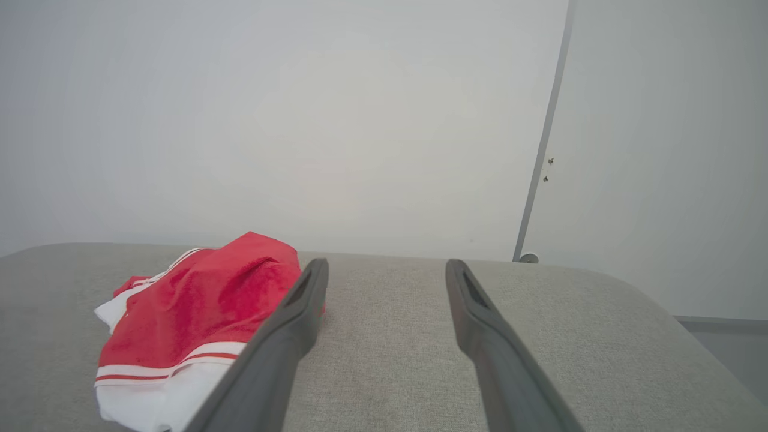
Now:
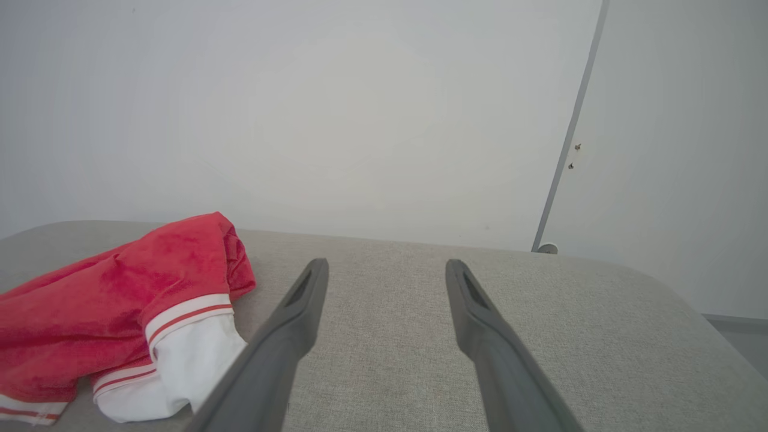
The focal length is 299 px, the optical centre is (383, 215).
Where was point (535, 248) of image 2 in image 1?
[516, 258]
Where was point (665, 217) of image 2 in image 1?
[638, 224]
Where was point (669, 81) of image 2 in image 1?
[632, 97]
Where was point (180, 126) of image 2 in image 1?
[166, 148]
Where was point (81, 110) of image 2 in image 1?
[66, 133]
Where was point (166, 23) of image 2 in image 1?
[153, 49]
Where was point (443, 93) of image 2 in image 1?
[422, 113]
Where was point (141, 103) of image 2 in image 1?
[127, 126]
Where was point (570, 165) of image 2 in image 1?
[545, 178]
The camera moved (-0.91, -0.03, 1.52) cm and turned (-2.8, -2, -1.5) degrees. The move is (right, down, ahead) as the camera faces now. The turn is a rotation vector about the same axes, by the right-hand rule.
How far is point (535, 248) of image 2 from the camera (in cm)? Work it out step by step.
Match in image 1: (516, 258)
Lens distortion: small
With the camera's turn undone = (516, 258) rotated by (2.8, 2, 1.5) degrees = (527, 247)
Shift in x = 527 − 535 = -8 px, too small to triangulate
Estimated depth ≈ 63.3 cm
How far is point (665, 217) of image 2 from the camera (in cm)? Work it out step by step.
Match in image 1: (638, 224)
Lens distortion: too large to triangulate
Estimated depth ≈ 62.0 cm
